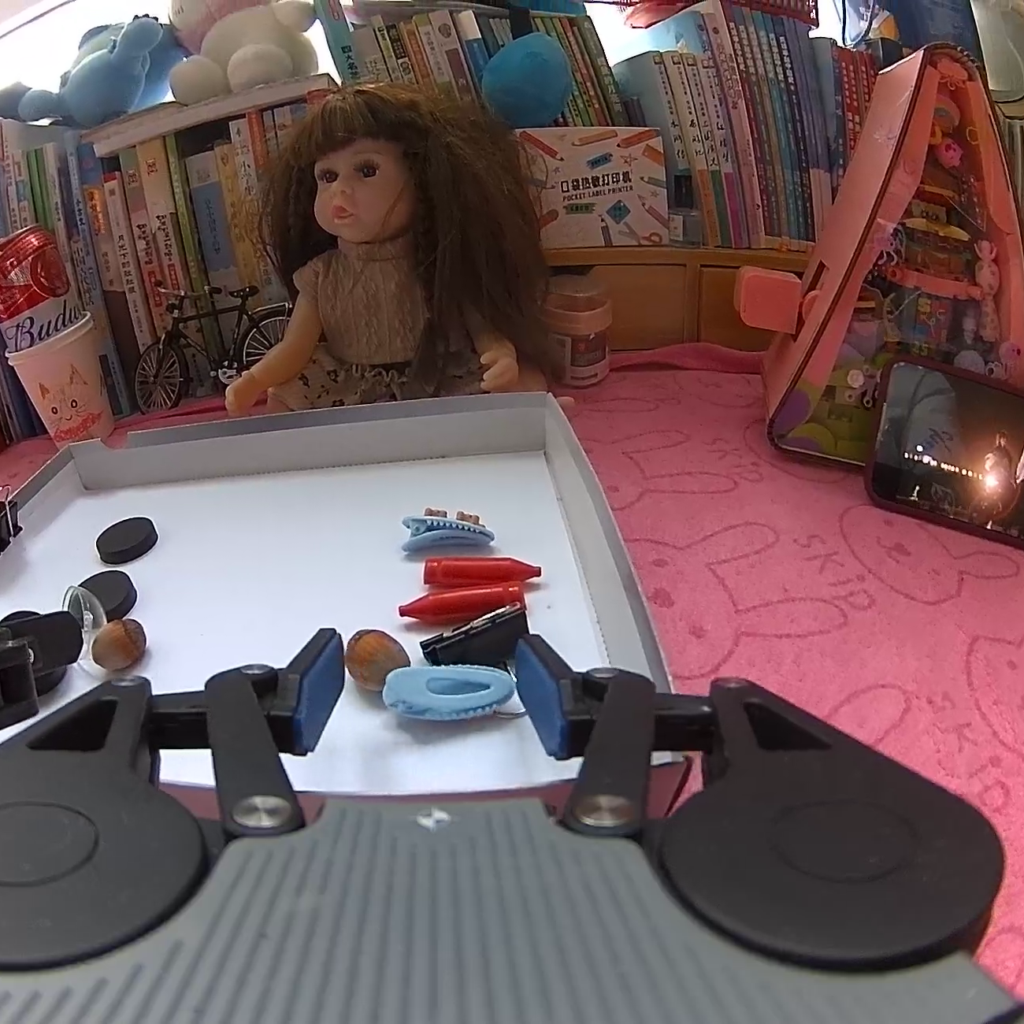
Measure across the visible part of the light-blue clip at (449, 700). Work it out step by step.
True size ~ 1.7 cm
Endpoints: (449, 665), (449, 720)
Size in the image = 720 - 665 = 55 px
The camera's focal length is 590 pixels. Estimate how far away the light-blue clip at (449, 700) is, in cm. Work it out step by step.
Distance from the camera = focal length * true size / size in the image = 590 * 1.7 / 55 = 18.2 cm
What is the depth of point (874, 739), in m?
0.140
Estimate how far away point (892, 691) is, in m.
0.153
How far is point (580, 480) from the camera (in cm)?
24.0
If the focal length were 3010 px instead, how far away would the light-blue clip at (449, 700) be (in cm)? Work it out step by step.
Distance from the camera = focal length * true size / size in the image = 3010 * 1.7 / 55 = 93.0 cm
